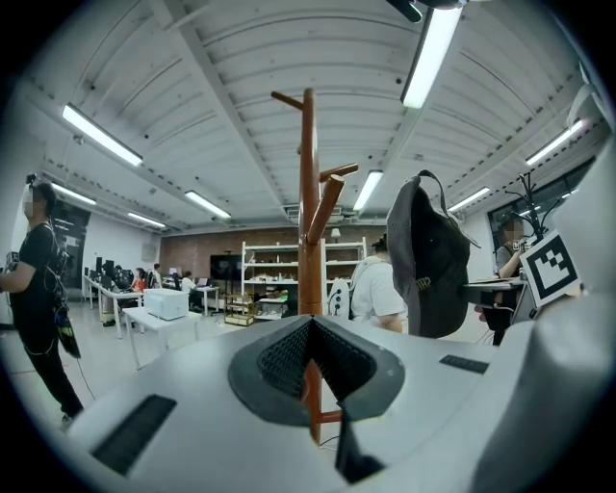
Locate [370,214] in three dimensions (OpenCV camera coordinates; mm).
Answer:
(1665, -835, 3849)

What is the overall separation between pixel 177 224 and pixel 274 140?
4.597 meters

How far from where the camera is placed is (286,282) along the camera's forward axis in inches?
133.50

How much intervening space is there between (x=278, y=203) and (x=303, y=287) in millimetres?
3171

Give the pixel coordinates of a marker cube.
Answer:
[549, 268]

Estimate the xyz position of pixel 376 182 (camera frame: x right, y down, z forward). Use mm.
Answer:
(1031, -958, 2047)

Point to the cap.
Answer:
[428,259]

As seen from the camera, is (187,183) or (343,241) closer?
(187,183)

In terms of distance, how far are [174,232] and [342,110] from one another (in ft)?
19.653

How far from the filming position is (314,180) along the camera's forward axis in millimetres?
210

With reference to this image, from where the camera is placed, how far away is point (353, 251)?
3.682m

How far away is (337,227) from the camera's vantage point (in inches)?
153.46

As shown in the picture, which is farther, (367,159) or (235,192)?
(235,192)

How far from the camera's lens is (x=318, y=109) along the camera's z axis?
1238mm

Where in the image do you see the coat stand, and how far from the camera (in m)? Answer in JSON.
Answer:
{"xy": [309, 212], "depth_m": 0.197}

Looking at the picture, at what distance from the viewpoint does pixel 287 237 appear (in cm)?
401.6

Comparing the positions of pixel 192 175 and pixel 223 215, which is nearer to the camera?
pixel 192 175

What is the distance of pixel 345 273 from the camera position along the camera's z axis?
11.732 feet

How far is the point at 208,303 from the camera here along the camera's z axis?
3.603m

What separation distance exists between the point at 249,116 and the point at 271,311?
380.0 cm
